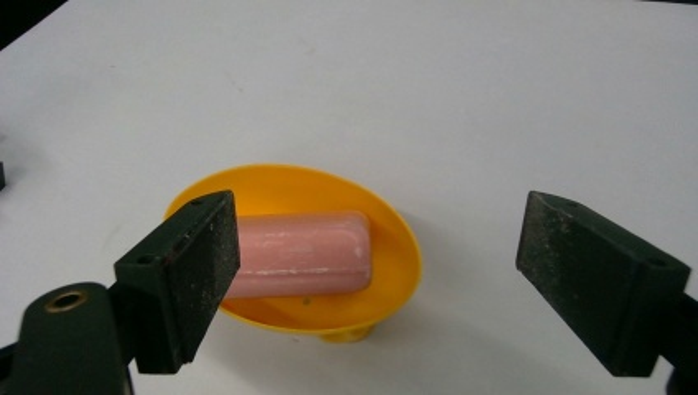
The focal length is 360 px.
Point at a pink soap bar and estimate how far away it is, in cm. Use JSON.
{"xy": [303, 250], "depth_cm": 13.5}
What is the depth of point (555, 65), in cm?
26.5
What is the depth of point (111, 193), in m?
0.268
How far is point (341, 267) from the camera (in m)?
0.133
